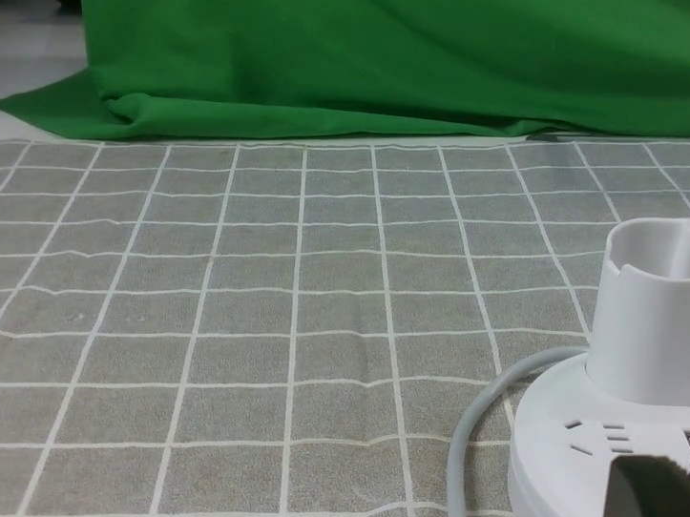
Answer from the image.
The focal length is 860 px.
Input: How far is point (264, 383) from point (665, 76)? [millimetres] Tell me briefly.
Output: The distance separating point (264, 383) and point (665, 76) is roughly 388 mm.
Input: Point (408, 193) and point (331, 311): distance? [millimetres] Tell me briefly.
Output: A straight line from point (408, 193) to point (331, 311) would be 146 mm long.
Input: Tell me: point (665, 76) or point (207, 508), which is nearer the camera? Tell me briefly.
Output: Measured from the camera, the closer of point (665, 76) and point (207, 508) is point (207, 508).
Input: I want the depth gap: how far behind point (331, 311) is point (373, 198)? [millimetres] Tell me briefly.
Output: The range offset of point (373, 198) beyond point (331, 311) is 113 mm.
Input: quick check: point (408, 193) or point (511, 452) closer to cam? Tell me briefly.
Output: Between point (408, 193) and point (511, 452), the lens is nearest to point (511, 452).
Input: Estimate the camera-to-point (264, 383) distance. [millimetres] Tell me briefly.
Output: Point (264, 383) lies at roughly 377 mm from the camera.
